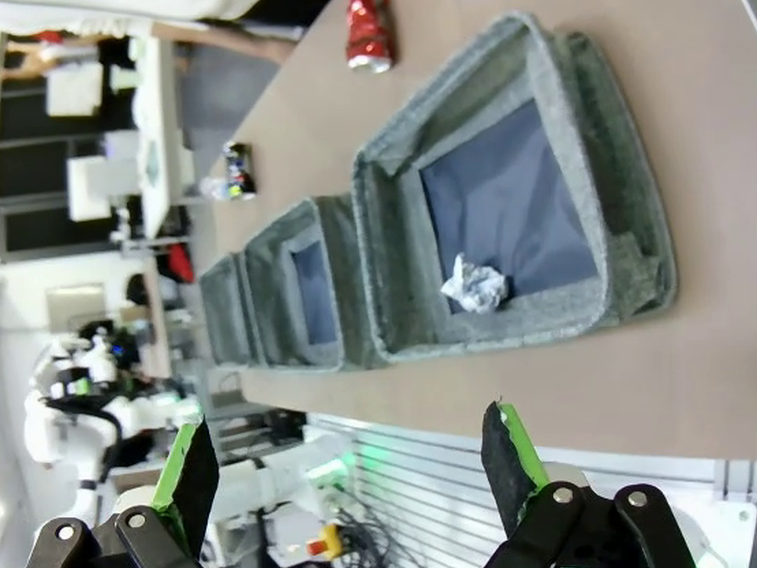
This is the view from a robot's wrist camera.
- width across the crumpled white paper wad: 5.4 centimetres
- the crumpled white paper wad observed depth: 44.4 centimetres
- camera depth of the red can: 50.6 centimetres
